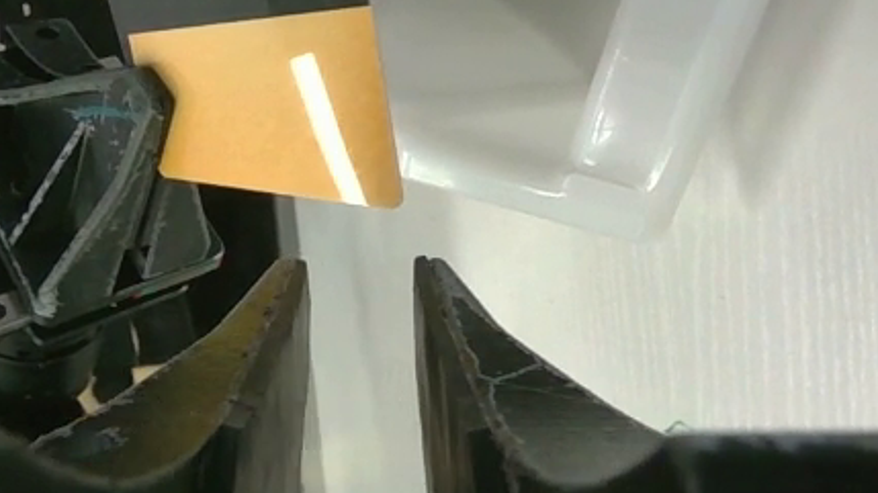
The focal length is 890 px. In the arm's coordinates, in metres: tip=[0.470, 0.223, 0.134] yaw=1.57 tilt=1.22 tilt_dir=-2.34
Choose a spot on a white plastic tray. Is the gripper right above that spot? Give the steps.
White plastic tray: pixel (559, 74)
Where the gripper would land: (832, 206)
Offset right in the picture ≈ -0.082 m
Offset up in the picture ≈ 0.027 m
Picture right, in the arm's axes = (cos(yaw), sin(yaw)) = (cos(1.57), sin(1.57)) = (0.001, 1.000)
Picture up, in the arm's axes = (-sin(yaw), cos(yaw)) = (-1.000, 0.001)
Move = offset right * picture right + offset up * picture up = -0.082 * (0.001, 1.000) + 0.027 * (-1.000, 0.001) = (-0.027, -0.082) m
New position = tip + move = (0.470, 0.223) + (-0.027, -0.082) = (0.443, 0.141) m
Length of the move = sqrt((-0.027)^2 + (-0.082)^2) = 0.086 m
Lined up (within 0.02 m)? 0.086 >= 0.02, so no
